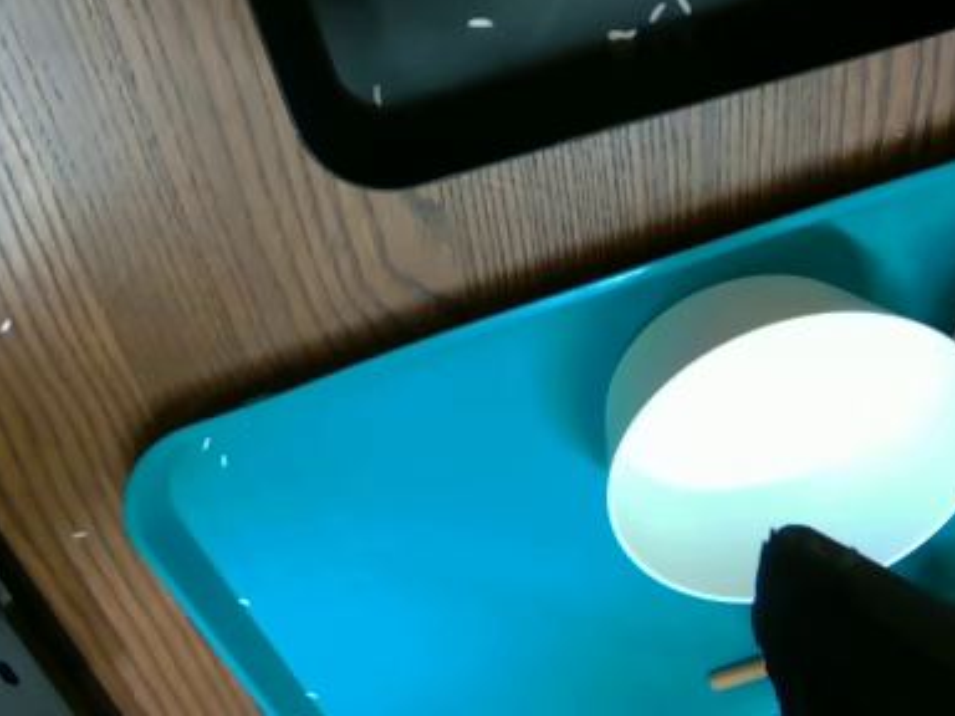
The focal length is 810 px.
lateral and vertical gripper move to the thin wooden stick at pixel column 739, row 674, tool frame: right by 17.1 centimeters and down by 26.3 centimeters
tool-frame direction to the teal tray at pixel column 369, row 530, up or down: down
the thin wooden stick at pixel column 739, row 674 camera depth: 37.5 centimeters
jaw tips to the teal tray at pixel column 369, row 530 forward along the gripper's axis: 17.9 centimeters
